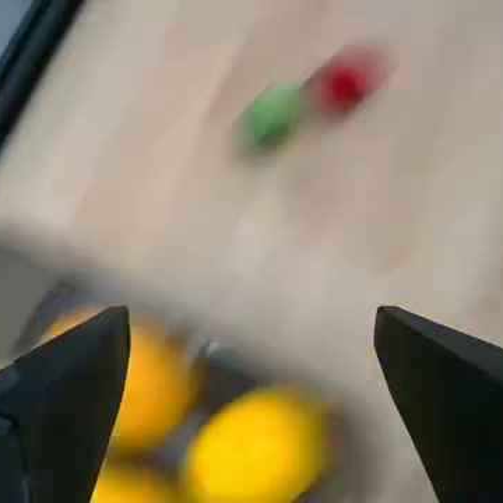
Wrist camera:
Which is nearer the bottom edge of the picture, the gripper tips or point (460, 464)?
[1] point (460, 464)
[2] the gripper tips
1
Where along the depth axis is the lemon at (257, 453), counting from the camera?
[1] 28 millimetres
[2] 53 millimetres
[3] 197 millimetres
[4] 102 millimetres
3
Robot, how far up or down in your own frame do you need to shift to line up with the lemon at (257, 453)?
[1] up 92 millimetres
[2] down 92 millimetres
2
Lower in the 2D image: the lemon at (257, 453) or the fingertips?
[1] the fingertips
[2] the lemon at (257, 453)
2
